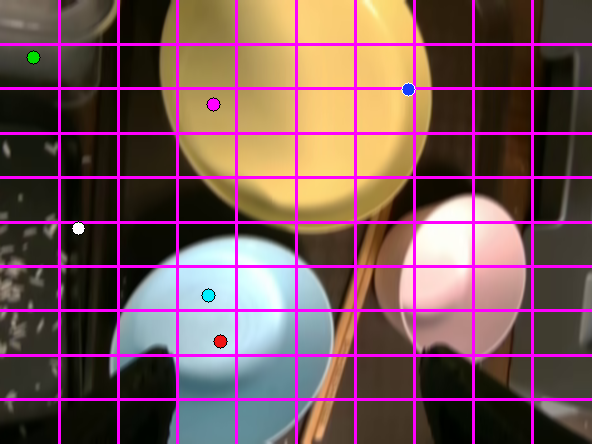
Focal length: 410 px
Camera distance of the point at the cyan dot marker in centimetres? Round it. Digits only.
25
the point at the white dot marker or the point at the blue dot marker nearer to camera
point at the white dot marker
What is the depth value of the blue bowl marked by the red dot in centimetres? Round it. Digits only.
26
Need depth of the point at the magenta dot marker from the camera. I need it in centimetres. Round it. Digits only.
25
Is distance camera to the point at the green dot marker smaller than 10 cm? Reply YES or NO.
NO.
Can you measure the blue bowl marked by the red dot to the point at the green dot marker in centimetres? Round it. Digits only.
19
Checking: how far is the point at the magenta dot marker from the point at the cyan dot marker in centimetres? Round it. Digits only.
12
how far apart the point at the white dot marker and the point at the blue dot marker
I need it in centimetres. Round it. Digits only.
23
